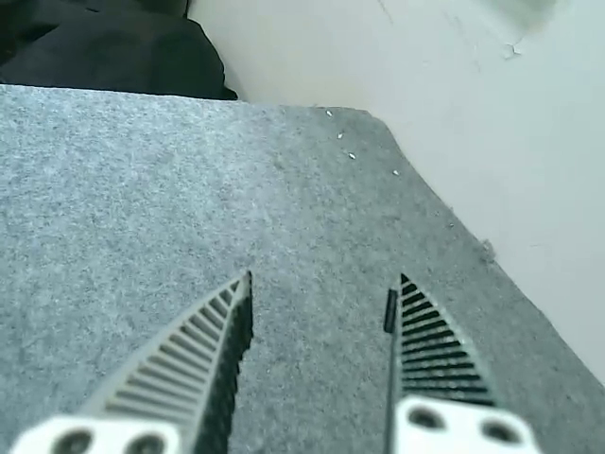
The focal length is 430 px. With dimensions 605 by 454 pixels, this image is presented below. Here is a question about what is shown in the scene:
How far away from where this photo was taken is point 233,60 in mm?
940

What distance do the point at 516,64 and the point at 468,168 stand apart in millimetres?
128

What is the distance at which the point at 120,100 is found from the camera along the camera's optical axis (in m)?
0.431

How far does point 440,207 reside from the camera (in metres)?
0.557

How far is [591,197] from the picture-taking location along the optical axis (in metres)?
0.441

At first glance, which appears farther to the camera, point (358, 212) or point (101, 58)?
point (101, 58)

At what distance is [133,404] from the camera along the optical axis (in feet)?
0.270

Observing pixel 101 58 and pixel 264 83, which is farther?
pixel 264 83

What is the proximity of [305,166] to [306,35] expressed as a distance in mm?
369

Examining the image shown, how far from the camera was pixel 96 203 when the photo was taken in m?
0.335

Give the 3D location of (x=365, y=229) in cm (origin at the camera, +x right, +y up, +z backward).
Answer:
(6.9, 0.1, -46.0)

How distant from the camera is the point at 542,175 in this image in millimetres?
476

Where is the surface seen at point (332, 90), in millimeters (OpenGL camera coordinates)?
(52, 233, -714)

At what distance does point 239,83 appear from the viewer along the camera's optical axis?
3.052ft

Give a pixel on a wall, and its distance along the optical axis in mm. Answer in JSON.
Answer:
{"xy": [492, 105], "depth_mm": 511}

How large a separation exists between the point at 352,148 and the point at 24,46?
19.61 inches

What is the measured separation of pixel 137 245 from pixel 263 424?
0.523ft

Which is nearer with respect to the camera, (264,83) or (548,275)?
(548,275)
